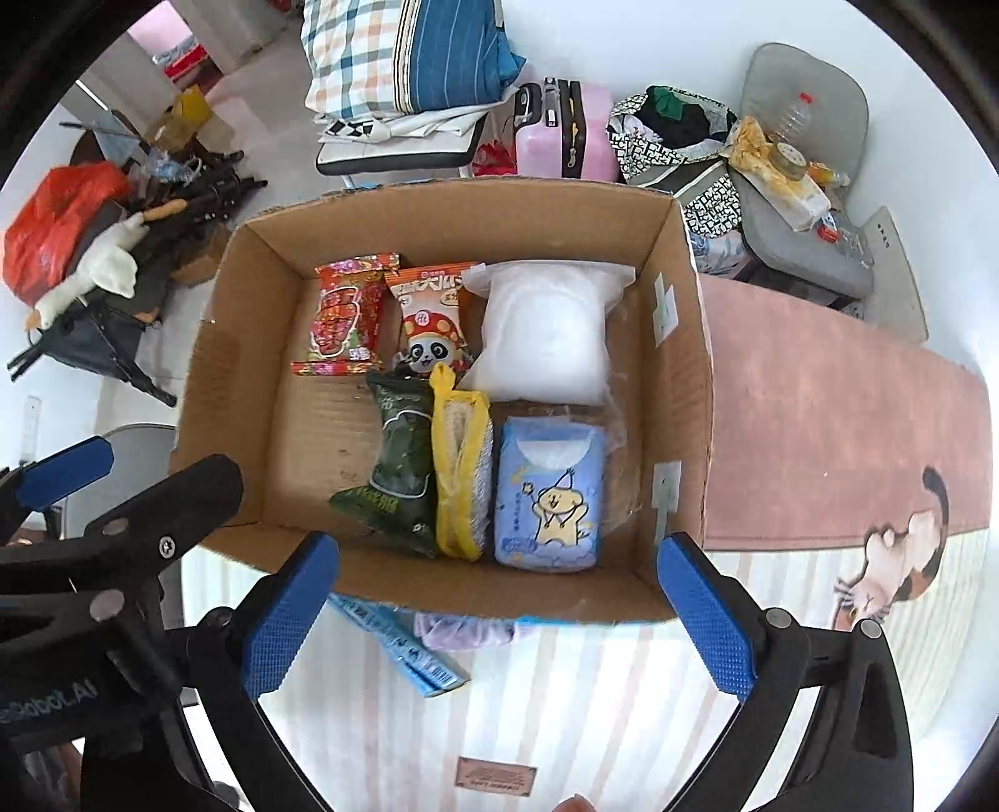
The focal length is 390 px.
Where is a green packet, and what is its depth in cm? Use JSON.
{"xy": [397, 503], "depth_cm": 24.9}
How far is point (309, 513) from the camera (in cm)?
29.9
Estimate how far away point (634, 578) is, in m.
0.236
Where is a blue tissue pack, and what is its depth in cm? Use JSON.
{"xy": [549, 483], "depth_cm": 25.5}
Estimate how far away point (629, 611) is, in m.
0.175
